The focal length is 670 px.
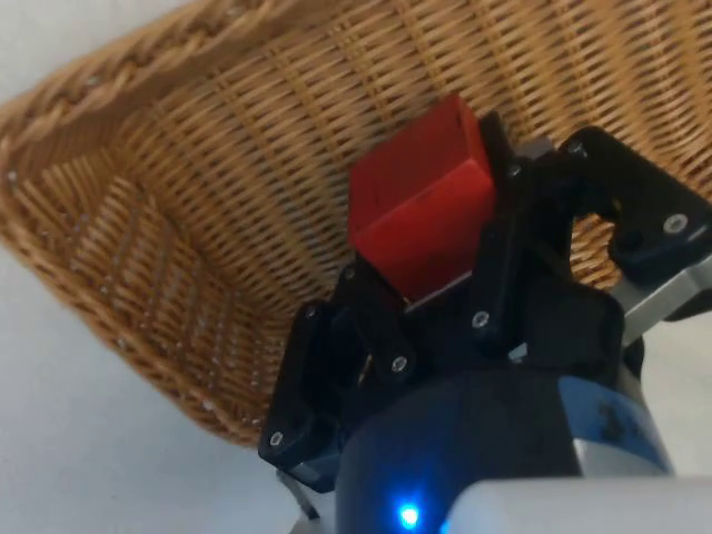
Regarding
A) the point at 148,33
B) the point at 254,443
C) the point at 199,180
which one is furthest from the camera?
the point at 254,443

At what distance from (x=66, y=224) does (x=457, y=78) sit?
161mm

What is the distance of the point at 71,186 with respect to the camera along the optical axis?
25.3 cm

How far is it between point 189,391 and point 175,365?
14mm

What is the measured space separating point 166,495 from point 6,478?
3.81 inches

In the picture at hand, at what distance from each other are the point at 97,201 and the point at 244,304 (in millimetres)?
90

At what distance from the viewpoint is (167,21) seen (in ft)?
0.652

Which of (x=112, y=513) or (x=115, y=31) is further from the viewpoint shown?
(x=112, y=513)

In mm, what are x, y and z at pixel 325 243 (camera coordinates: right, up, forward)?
(-15, 17, 316)

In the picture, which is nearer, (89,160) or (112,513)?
(89,160)

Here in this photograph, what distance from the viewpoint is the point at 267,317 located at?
1.112 ft

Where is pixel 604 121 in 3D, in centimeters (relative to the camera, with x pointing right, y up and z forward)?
(10.6, 6.7, 29.3)

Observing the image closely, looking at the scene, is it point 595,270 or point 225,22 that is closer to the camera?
point 225,22

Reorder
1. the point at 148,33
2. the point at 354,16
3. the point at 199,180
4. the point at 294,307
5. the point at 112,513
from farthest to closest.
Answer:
1. the point at 112,513
2. the point at 294,307
3. the point at 199,180
4. the point at 354,16
5. the point at 148,33

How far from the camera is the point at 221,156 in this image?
0.283 metres

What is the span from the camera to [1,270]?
32.0 cm

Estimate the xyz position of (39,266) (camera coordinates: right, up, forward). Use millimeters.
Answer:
(-114, 4, 243)

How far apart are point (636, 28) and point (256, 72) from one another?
0.151m

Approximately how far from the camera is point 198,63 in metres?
0.229

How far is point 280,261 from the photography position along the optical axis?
12.55 inches

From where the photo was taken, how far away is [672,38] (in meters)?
0.274

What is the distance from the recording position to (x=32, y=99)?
0.679ft

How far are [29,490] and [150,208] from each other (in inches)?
9.64
